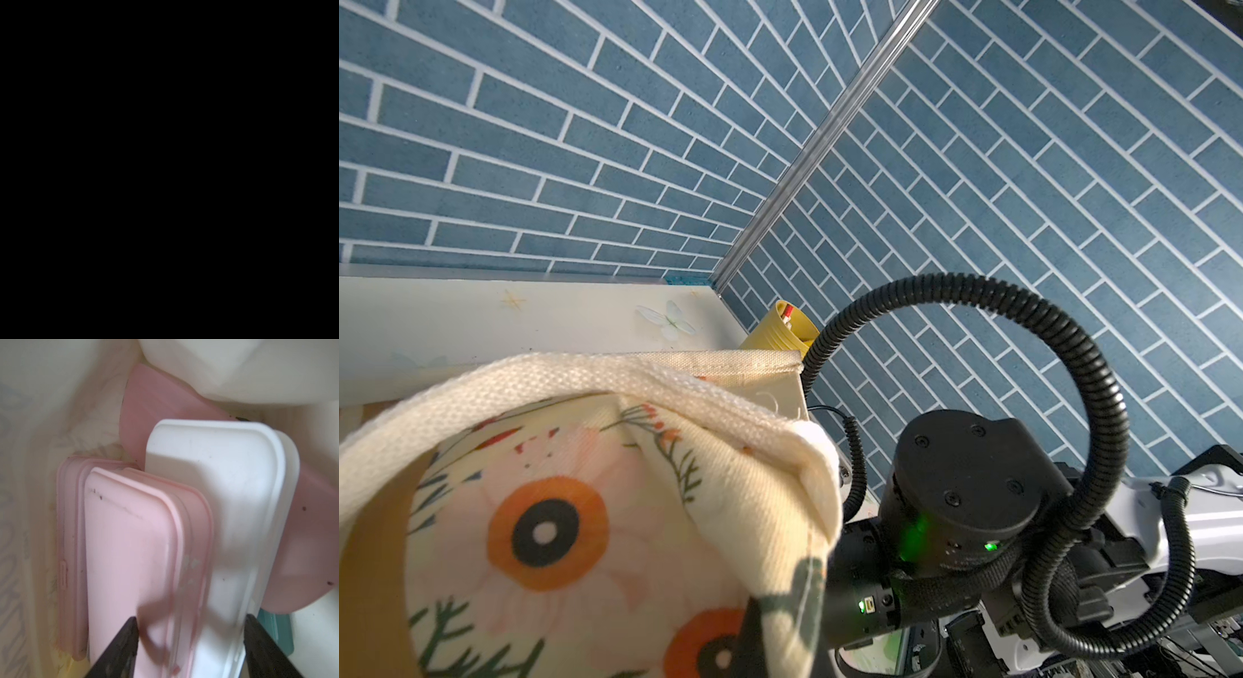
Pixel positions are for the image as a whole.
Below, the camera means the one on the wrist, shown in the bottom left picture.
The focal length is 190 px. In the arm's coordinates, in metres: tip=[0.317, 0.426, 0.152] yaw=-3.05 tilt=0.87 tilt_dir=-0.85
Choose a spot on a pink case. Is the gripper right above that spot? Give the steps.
Pink case: pixel (129, 544)
Where the gripper would land: (187, 622)
Error right in the picture: about -0.015 m
Error up in the picture: about 0.036 m
Picture right, in the arm's axes = (cos(yaw), sin(yaw)) = (cos(-3.05), sin(-3.05)) = (-0.996, -0.091)
Picture up, in the arm's axes = (-sin(yaw), cos(yaw)) = (0.091, -0.996)
Move = error right * picture right + error up * picture up = -0.015 * (-0.996, -0.091) + 0.036 * (0.091, -0.996) = (0.018, -0.034) m
New position = tip + move = (0.317, 0.426) + (0.018, -0.034) = (0.335, 0.392) m
Distance to move = sqrt(0.018^2 + (-0.034)^2) = 0.038 m
Lined up (within 0.02 m)? 0.038 >= 0.02, so no
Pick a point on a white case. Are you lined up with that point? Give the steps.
White case: pixel (212, 485)
Where the gripper would land: (187, 622)
Error right in the picture: about 0.021 m
Error up in the picture: about 0.059 m
Picture right, in the arm's axes = (cos(yaw), sin(yaw)) = (cos(-3.05), sin(-3.05)) = (-0.996, -0.091)
Picture up, in the arm's axes = (-sin(yaw), cos(yaw)) = (0.091, -0.996)
Move = error right * picture right + error up * picture up = 0.021 * (-0.996, -0.091) + 0.059 * (0.091, -0.996) = (-0.016, -0.061) m
New position = tip + move = (0.317, 0.426) + (-0.016, -0.061) = (0.301, 0.365) m
Distance to move = sqrt((-0.016)^2 + (-0.061)^2) = 0.063 m
Lined up (within 0.02 m)? 0.063 >= 0.02, so no
